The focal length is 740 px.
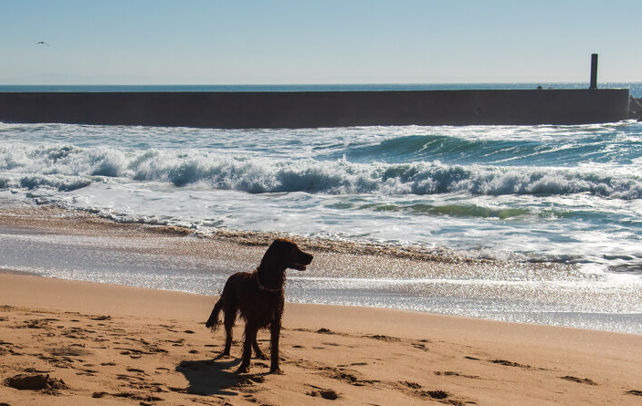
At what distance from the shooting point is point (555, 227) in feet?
34.0

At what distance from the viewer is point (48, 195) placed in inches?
581

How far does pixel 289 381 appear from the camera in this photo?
3968mm

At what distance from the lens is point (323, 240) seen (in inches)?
388

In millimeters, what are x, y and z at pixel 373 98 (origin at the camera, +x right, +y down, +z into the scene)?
(2334, -4658, 32808)

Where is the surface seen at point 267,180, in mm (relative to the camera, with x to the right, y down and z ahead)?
(-1164, -501, 16463)

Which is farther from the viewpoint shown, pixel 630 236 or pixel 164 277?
pixel 630 236

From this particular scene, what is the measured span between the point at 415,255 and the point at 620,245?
263 cm

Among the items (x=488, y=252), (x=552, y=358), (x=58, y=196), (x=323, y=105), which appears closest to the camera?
(x=552, y=358)

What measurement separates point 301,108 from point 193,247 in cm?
2362

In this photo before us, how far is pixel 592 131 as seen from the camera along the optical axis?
26.4m

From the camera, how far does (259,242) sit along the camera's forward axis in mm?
9777

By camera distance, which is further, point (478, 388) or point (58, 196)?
point (58, 196)

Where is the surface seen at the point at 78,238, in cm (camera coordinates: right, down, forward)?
(-320, 47, 1014)

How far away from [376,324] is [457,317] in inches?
31.0

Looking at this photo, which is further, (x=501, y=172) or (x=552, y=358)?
(x=501, y=172)

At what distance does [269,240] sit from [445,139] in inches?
568

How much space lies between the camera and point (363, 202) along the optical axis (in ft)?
44.2

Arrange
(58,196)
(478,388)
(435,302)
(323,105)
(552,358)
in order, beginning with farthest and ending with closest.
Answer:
(323,105), (58,196), (435,302), (552,358), (478,388)

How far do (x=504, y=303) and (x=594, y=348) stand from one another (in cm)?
157

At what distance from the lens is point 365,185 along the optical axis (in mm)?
15891

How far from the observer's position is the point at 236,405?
349 cm

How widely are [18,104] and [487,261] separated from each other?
3204 cm
